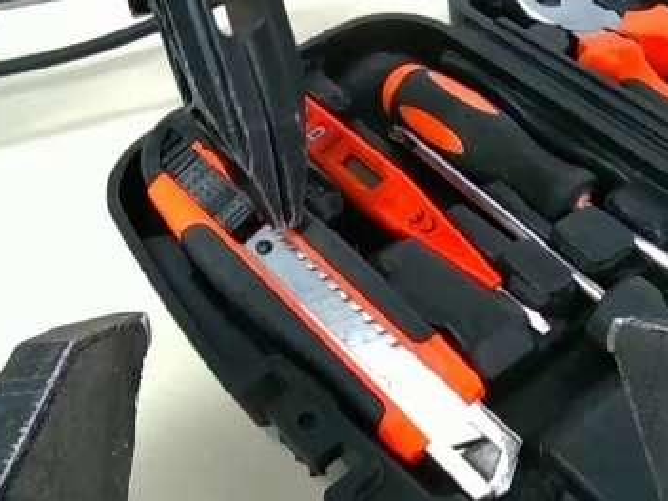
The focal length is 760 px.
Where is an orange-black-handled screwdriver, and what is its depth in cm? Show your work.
Position in the image: (482, 140)
Edge pixels: (459, 166), (499, 111)
Size in pixels = sqrt((499 - 459)**2 + (166 - 111)**2) = 68 px
Real size ~ 2.2 cm
Distance = focal length * real size / size in pixels = 760 * 2.2 / 68 = 24.6 cm
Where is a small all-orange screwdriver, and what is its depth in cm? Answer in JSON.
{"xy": [372, 181], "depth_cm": 23.9}
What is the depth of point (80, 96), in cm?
30.3
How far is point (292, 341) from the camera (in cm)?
20.4
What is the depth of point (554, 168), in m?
0.231
